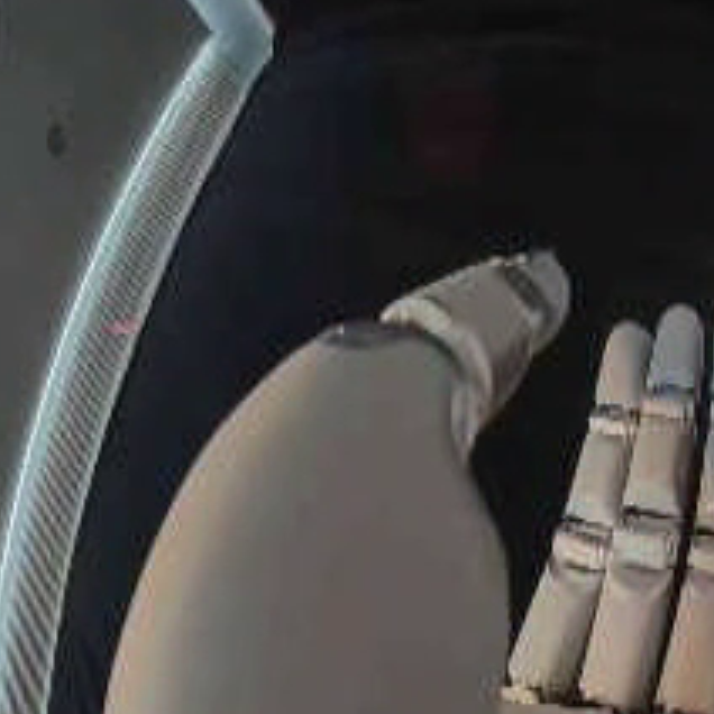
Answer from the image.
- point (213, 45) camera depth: 158cm.
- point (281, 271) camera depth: 108cm.
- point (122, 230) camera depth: 139cm.
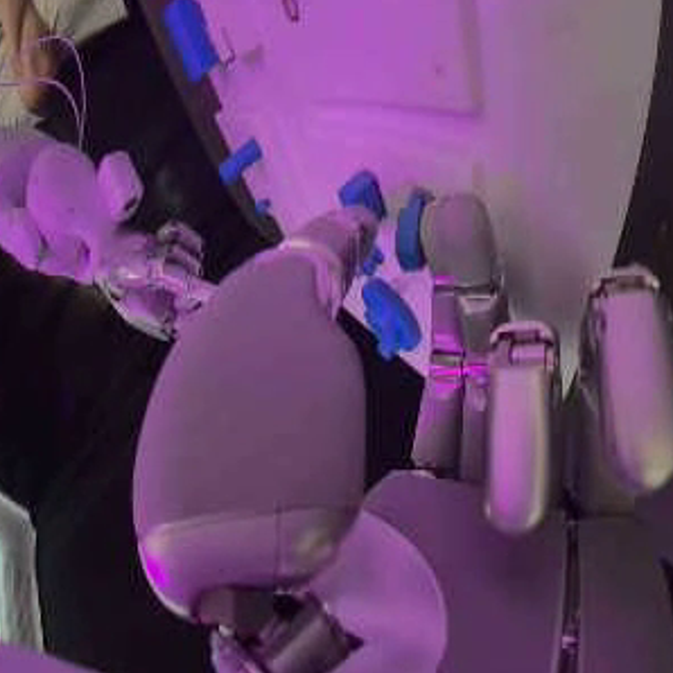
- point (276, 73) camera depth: 16cm.
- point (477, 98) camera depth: 7cm.
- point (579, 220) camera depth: 7cm.
